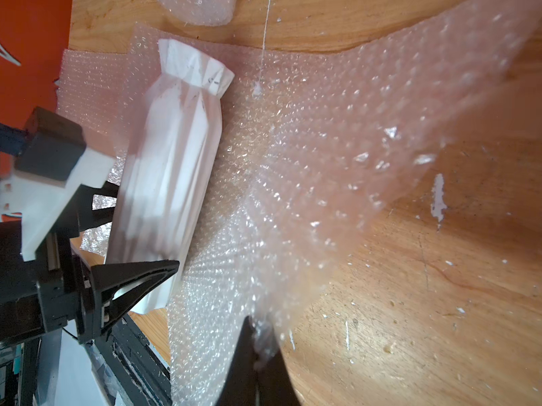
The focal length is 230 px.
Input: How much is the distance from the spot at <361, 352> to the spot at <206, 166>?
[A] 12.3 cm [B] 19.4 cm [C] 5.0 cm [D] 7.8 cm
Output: B
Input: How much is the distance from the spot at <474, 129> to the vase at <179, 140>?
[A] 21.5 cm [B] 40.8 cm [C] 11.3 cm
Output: A
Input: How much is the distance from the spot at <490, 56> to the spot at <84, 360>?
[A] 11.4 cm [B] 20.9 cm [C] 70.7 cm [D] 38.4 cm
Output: C
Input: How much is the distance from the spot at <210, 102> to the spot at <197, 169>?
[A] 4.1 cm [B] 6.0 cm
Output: B
